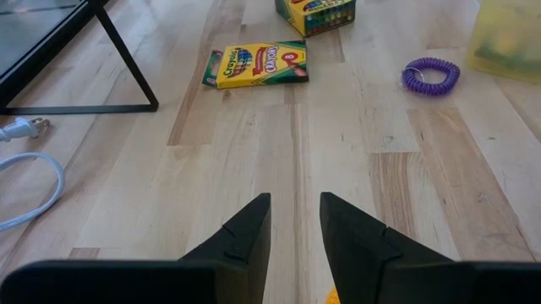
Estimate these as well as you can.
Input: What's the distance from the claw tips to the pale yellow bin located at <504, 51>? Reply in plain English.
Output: The distance from the fingertips to the pale yellow bin located at <504, 51> is 10.1in.
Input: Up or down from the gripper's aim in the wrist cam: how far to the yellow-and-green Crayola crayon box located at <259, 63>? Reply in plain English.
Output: Seen from the wrist camera, the yellow-and-green Crayola crayon box located at <259, 63> sits off the gripper axis vertically, at 1.8in up.
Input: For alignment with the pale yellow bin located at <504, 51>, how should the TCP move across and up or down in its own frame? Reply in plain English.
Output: To center the pale yellow bin located at <504, 51> on the tool axis, the gripper moves 7.6in right and 2.3in up.
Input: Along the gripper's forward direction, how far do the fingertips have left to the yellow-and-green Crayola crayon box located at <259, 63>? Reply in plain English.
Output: Moving straight along its axis, the tool tip reaches the level of the yellow-and-green Crayola crayon box located at <259, 63> after 8.6in.
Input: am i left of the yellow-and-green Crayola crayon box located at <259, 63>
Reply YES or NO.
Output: NO
